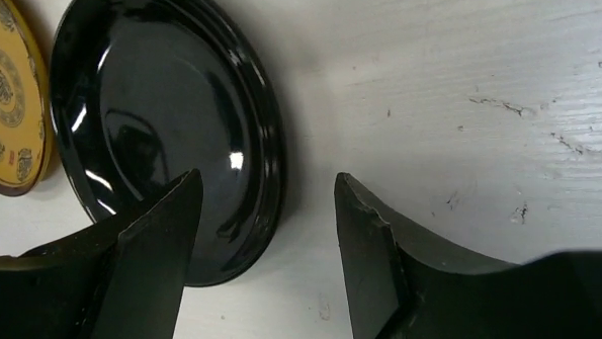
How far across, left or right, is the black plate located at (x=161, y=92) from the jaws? Left by 5.4 centimetres.
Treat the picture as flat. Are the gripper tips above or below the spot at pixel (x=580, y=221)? Above.
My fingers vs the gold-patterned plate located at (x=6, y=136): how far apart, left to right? Left by 19.3 centimetres.
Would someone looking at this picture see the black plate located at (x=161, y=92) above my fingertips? Yes.
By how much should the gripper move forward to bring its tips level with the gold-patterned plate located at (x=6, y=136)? 9.4 centimetres.
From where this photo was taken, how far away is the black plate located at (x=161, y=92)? 19.1 centimetres.
